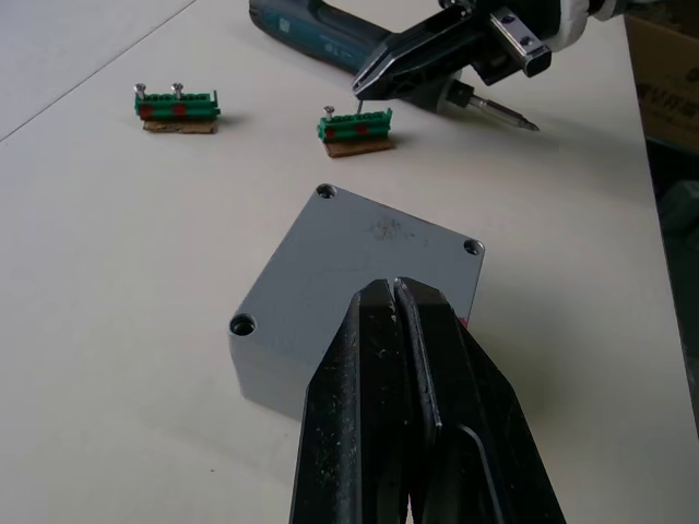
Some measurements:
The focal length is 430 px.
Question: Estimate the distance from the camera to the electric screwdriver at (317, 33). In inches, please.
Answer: About 12.2in.

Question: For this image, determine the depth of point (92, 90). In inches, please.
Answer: About 10.9in.

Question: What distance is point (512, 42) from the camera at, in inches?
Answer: About 8.4in.

